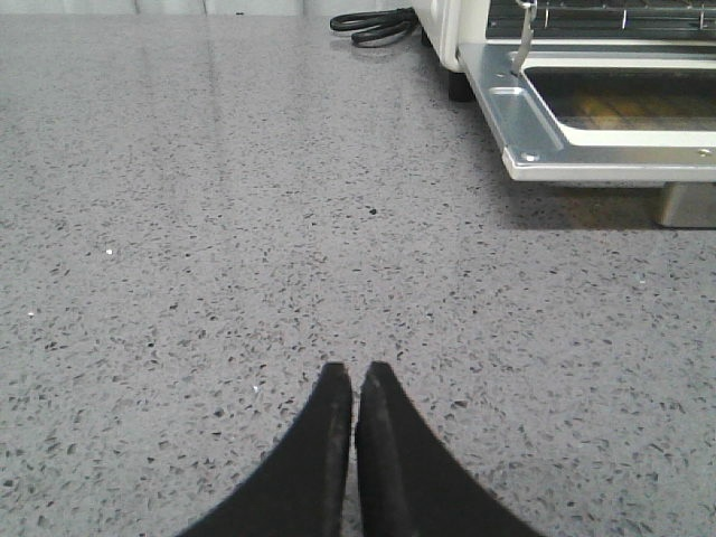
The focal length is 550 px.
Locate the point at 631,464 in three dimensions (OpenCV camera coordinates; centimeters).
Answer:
(7.6, 6.1, 15.4)

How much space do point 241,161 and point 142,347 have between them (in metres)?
0.144

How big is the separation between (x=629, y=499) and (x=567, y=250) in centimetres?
11.5

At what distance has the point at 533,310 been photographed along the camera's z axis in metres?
0.206

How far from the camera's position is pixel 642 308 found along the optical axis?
0.207 meters

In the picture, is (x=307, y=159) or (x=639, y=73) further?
(x=639, y=73)

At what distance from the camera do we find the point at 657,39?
36.8 cm

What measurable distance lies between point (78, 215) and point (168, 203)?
4.0 cm

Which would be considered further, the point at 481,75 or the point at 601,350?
the point at 481,75

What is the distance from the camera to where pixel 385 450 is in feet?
0.262

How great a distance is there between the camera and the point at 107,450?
0.157 m

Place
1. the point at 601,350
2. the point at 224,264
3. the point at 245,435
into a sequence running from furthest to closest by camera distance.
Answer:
the point at 224,264
the point at 601,350
the point at 245,435

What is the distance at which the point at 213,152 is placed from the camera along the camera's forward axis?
318 mm

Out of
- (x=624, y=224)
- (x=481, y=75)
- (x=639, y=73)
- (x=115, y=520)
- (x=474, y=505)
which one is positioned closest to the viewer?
(x=474, y=505)

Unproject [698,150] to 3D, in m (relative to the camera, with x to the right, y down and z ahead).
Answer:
(0.147, -0.040, 0.240)

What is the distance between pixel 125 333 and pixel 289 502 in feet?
0.495

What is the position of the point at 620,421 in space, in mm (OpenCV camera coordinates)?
(78, 53, 165)

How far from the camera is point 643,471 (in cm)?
15.2

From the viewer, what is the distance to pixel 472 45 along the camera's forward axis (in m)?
0.351

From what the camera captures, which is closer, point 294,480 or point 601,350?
point 294,480

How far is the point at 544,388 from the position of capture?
0.175 m

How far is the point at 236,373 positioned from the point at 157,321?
41mm

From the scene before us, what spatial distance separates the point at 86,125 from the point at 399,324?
263 mm
